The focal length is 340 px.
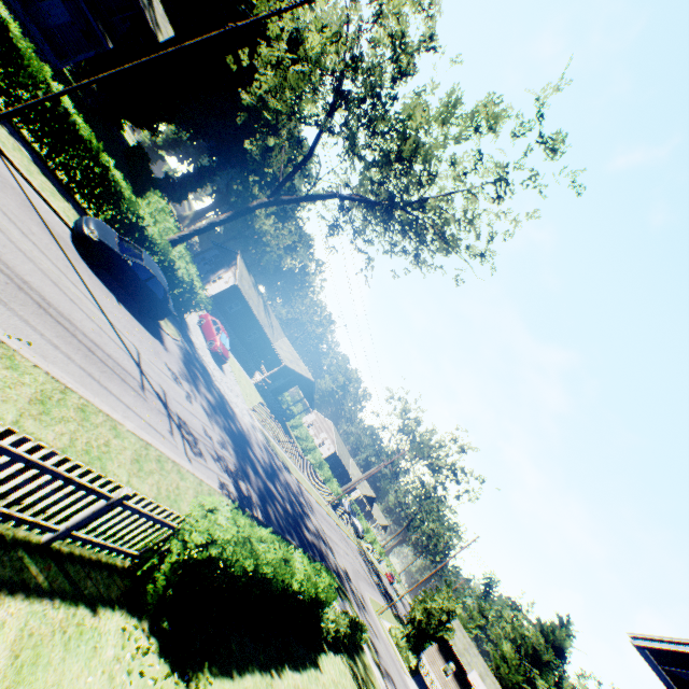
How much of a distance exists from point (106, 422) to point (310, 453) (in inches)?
1812

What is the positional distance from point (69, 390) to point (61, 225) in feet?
28.3

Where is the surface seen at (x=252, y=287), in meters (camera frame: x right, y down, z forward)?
(-11.37, -6.98, 42.56)

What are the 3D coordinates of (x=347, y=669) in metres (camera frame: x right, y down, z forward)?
(0.12, 13.99, 14.84)

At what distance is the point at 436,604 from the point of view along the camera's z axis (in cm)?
3180

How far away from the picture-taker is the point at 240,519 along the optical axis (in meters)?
7.54

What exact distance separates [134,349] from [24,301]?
15.4ft

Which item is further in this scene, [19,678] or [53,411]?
[53,411]

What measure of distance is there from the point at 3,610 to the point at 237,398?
22.2m

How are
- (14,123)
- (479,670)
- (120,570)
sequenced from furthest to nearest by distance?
(479,670), (14,123), (120,570)

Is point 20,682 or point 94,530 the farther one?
point 94,530

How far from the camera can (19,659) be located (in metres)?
3.96

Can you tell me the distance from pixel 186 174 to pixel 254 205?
58872 mm

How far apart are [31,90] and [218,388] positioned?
1581 centimetres

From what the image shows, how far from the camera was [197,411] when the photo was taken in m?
15.2

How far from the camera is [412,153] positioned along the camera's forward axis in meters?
16.9

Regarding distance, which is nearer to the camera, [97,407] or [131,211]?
[97,407]

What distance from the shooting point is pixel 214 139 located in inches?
2379

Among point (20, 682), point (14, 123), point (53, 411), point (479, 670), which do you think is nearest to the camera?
point (20, 682)

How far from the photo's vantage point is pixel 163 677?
222 inches

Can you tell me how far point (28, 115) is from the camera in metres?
13.4

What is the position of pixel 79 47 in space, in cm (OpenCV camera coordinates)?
(-1969, -2201, 2556)

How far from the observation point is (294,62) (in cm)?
4853
